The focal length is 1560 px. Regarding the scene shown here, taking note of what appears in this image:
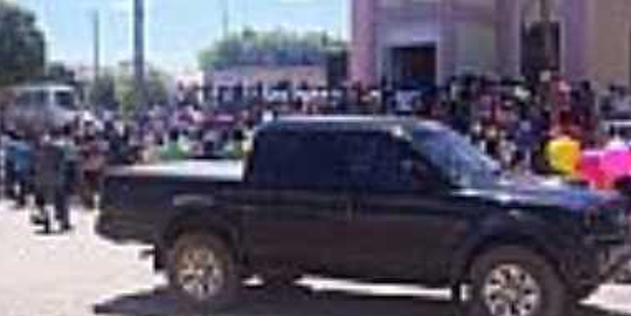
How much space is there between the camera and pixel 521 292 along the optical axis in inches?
508

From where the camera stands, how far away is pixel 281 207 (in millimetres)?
14186

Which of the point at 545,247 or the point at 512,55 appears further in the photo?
the point at 512,55

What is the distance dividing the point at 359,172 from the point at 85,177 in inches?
692

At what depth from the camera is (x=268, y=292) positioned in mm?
15624

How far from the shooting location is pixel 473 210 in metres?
13.1

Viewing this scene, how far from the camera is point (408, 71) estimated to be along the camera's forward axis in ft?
138

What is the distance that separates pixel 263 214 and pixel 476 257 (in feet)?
7.26

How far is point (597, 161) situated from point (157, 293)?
5.65 m

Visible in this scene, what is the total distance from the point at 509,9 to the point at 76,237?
20914 mm

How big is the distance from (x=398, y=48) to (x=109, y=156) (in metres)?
12.2

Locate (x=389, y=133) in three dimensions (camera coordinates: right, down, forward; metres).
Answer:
(0.65, -0.22, 13.78)

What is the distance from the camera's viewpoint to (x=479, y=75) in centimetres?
3980

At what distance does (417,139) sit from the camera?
13.7 m

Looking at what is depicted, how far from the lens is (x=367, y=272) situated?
13.8 metres

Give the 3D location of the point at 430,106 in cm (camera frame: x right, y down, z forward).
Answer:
(249, -111, 3398)

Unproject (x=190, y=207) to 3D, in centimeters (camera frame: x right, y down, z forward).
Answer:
(-117, 47, 1466)

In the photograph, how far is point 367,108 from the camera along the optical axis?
3495 cm

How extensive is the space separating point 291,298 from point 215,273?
115 centimetres

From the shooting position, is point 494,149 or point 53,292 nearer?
point 53,292

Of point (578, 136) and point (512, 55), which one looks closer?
point (578, 136)

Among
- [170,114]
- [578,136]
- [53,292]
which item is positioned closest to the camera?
[53,292]

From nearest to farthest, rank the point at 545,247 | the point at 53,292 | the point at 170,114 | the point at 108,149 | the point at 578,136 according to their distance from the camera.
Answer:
the point at 545,247
the point at 53,292
the point at 578,136
the point at 108,149
the point at 170,114
